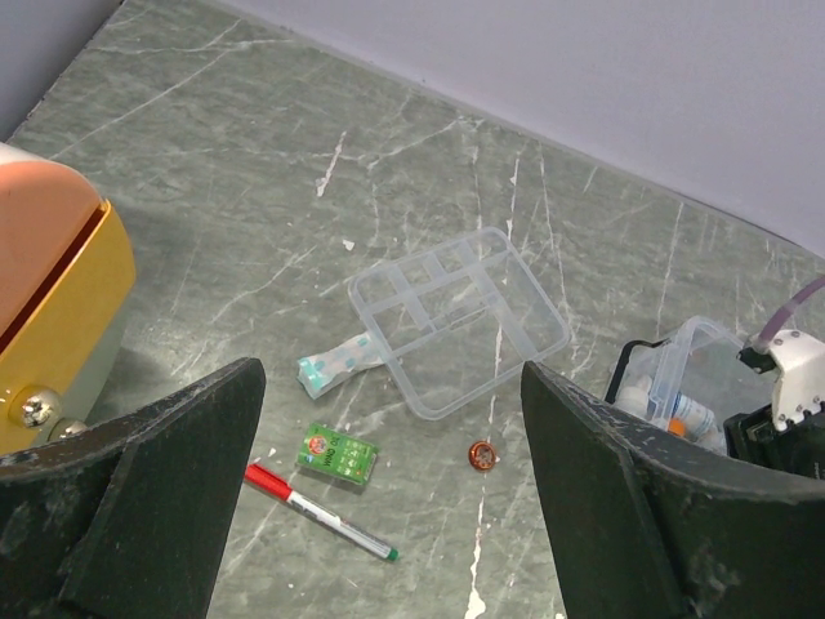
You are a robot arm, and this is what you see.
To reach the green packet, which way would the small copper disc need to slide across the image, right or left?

left

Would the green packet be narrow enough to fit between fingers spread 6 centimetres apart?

yep

